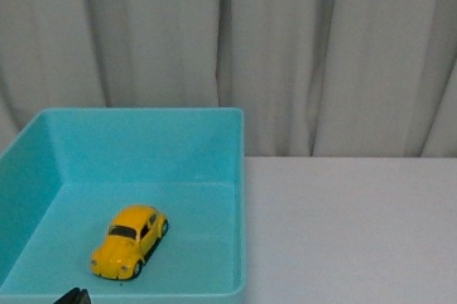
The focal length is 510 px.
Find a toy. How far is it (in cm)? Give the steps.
Pixel: (129, 242)
Edges: (107, 278), (151, 206)
Size in the image = sqrt((151 - 107)^2 + (278 - 206)^2) = 84 px
Real size ≈ 8.1 cm
Distance from the camera = focal length * real size / size in the image = 510 * 8.1 / 84 = 49.2 cm
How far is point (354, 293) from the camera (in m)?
0.47
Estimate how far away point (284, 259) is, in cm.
51.2
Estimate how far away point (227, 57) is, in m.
0.61
